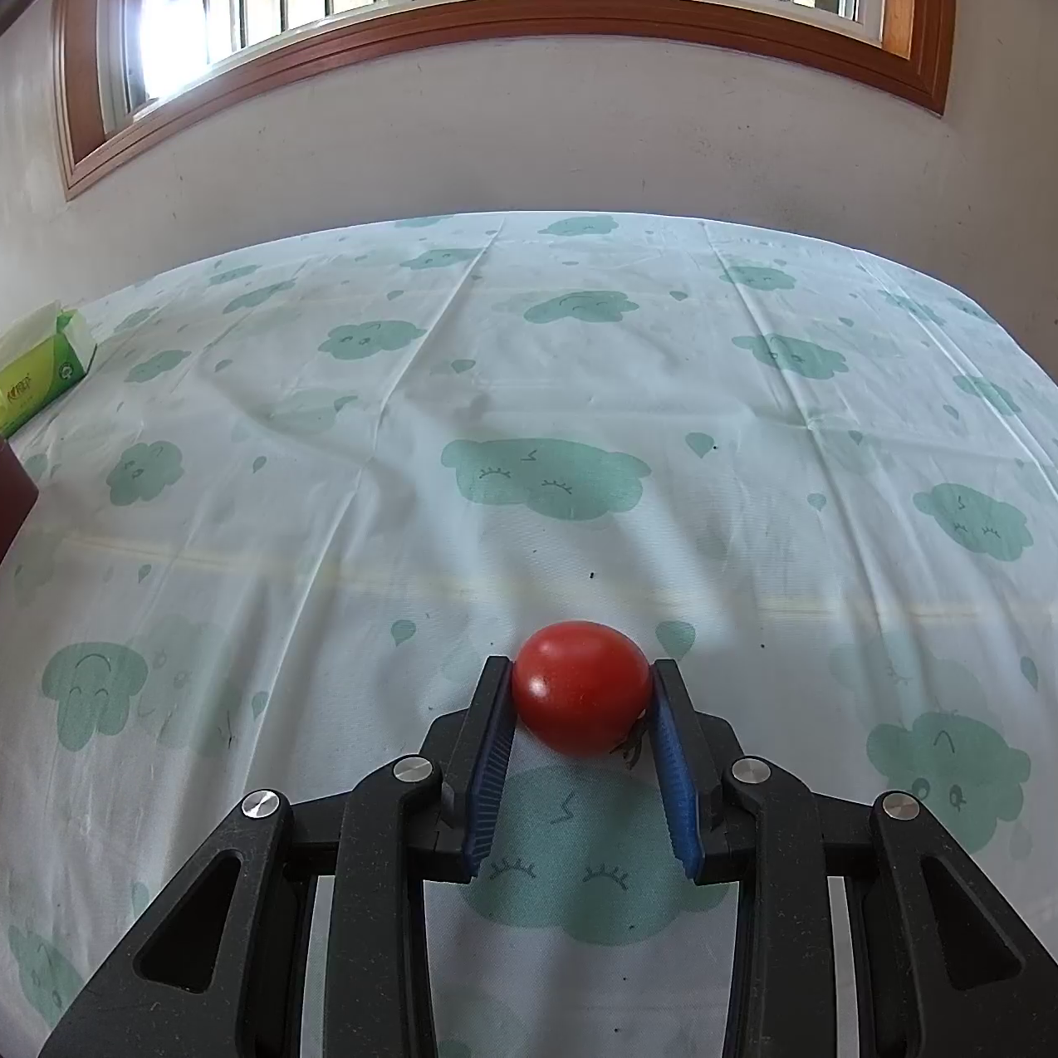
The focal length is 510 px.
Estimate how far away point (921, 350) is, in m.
0.27
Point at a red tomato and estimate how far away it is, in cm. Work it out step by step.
Location: (577, 677)
Endpoints: (522, 645), (633, 723)
Apparent size = √((633 - 522)² + (723 - 645)²) = 136 px
Physical size ≈ 2.9 cm
Distance from the camera = focal length × physical size / apparent size = 510 × 2.9 / 136 = 10.9 cm
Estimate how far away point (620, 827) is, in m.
0.10
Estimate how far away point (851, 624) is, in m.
0.14
